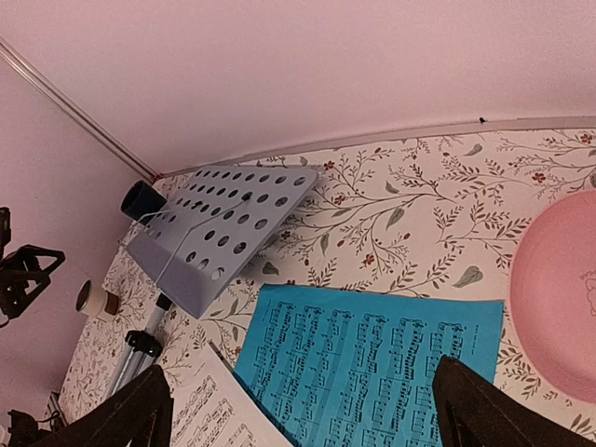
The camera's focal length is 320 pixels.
1. For the blue music sheet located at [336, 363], what's the left/right correction for the gripper? (Unit: mm)
Close to 38mm right.
2. Moving forward 80mm along where it's aimed, does the hand stay short of the blue music sheet? Write 1 for yes and 0 for no.
1
3. Tool tip moves 90mm along its heading. Still short of the pink round plate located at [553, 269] afterwards? Write 1 for yes and 0 for no.
1
